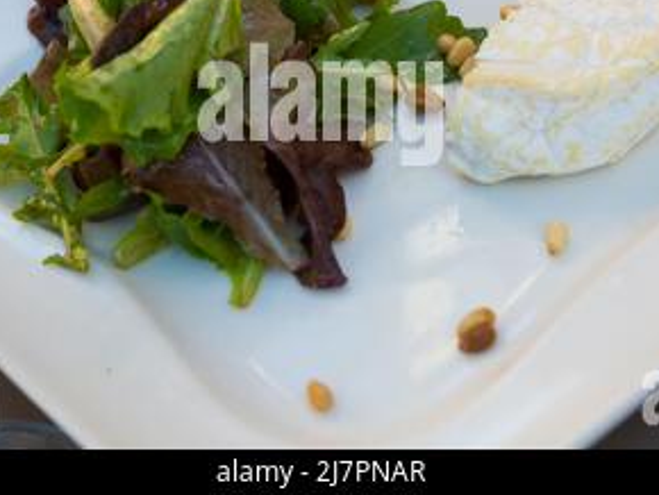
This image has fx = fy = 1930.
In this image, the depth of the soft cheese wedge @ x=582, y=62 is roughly 515 mm.
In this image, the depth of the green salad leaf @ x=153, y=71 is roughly 491 mm.
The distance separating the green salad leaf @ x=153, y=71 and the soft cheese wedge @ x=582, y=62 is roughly 115 mm.
